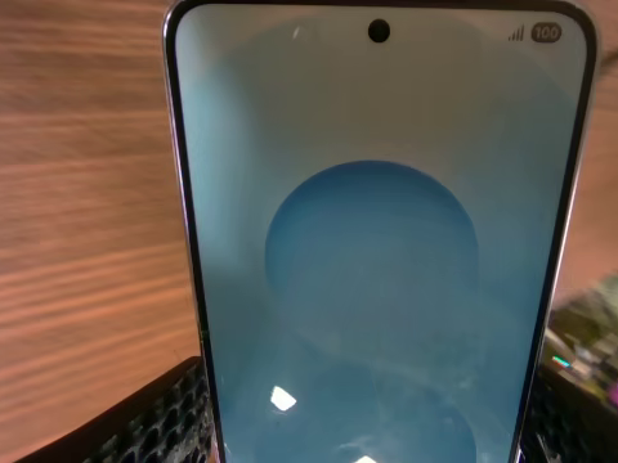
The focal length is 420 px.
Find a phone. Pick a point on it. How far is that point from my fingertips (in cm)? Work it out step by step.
Where the fingertips would meet: pixel (366, 380), depth: about 9.5 cm
Phone: pixel (379, 117), depth: about 7.2 cm
Forward = object depth - fingertip depth = 7.2 - 9.5 = -2.3 cm
Right of the fingertips: about 0.2 cm
Down from the fingertips: about -5.4 cm
Straight-line distance = sqrt(forward^2 + right^2 + down^2) = sqrt((-2.3)^2 + 0.2^2 + (-5.4)^2) = 5.9 cm
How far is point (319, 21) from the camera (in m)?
0.066
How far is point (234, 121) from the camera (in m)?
0.072
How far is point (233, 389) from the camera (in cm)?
9.1
